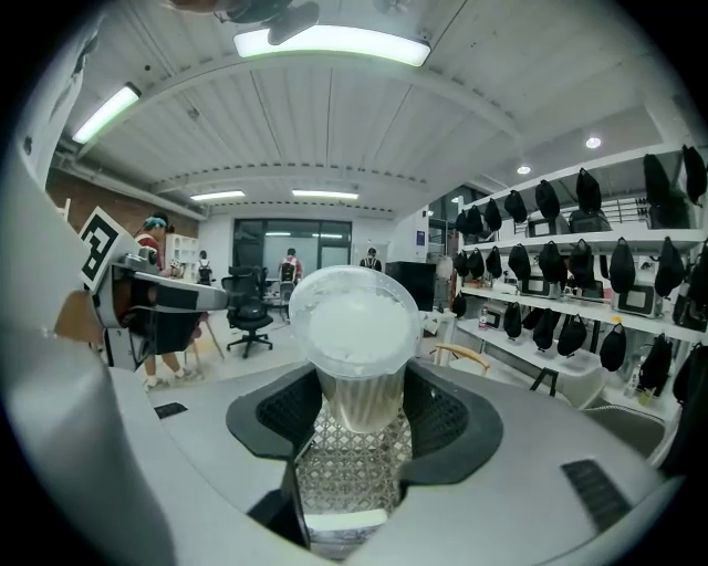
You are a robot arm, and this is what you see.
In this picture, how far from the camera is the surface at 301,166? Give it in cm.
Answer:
237 cm
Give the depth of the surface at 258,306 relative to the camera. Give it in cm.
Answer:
211 cm
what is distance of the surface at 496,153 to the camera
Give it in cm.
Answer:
148 cm
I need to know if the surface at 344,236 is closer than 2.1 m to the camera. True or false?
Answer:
False
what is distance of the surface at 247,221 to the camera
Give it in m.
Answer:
4.08 m
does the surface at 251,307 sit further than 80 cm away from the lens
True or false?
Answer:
True
